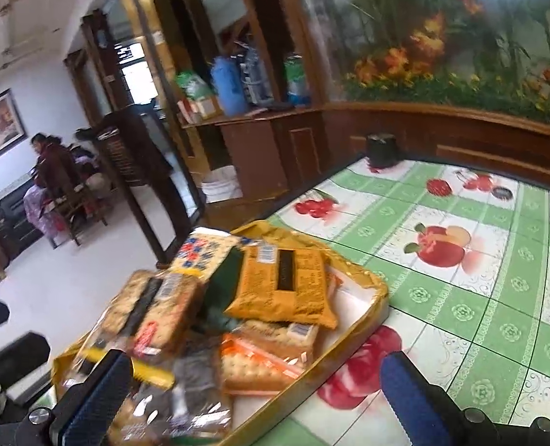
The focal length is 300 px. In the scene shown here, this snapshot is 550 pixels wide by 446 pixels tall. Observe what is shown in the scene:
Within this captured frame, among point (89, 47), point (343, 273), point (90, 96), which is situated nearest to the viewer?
point (343, 273)

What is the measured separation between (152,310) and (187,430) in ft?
0.302

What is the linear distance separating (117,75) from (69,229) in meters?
1.951

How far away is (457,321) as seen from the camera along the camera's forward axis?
0.221 meters

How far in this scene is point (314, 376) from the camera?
18.6cm

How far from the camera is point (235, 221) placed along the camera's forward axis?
3.519 ft

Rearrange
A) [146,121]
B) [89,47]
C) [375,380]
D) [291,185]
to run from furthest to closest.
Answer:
[89,47]
[291,185]
[146,121]
[375,380]

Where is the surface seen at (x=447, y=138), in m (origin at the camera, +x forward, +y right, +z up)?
(1.009, 0.680, 0.353)

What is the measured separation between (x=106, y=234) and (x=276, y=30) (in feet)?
7.838

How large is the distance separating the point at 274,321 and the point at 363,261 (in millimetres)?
148

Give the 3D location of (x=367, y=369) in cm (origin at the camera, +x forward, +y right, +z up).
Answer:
(20.8, 7.6, -11.3)

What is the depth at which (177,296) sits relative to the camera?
0.691ft

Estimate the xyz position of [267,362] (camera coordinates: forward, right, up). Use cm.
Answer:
(19.9, -0.5, -10.0)

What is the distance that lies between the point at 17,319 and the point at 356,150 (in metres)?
2.868

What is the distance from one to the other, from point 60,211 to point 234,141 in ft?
7.047

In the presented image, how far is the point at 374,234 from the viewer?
362mm

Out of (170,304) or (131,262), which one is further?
(131,262)

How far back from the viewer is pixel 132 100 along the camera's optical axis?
10.488ft

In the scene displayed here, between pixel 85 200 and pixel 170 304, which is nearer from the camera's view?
pixel 170 304

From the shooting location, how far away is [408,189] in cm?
43.9

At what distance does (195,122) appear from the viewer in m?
1.862

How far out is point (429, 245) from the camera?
1.045ft

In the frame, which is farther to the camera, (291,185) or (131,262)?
(131,262)
